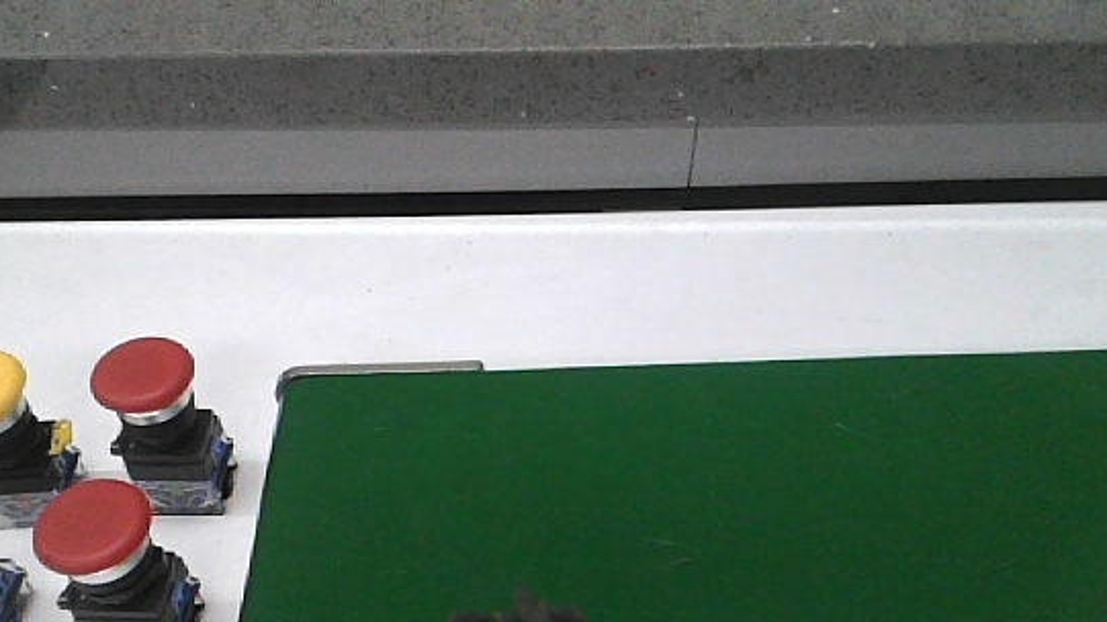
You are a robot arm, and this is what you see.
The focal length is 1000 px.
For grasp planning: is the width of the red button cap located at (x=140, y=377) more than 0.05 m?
Nope.
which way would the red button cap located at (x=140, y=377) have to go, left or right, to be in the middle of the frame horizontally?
right
